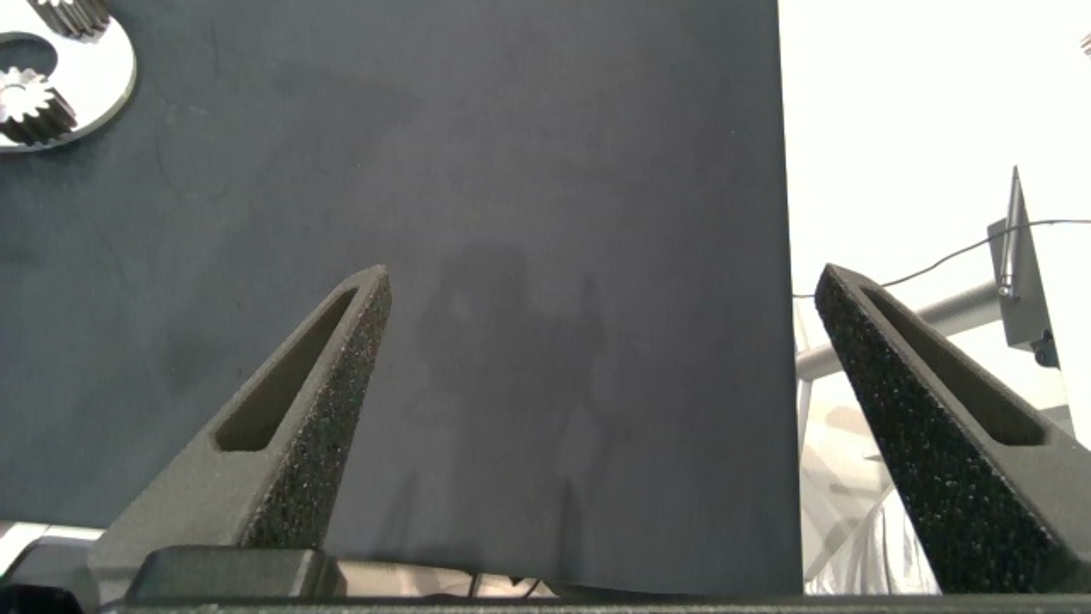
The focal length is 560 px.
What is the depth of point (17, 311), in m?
0.34
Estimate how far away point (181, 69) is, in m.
0.42
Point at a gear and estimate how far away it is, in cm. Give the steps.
Pixel: (36, 111)
Endpoints: (38, 74), (38, 144)
Size in pixels = 144 - 74 = 70 px
True size ~ 4.8 cm
Depth = focal length * true size / size in pixels = 560 * 4.8 / 70 = 38.4 cm
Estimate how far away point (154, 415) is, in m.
0.34
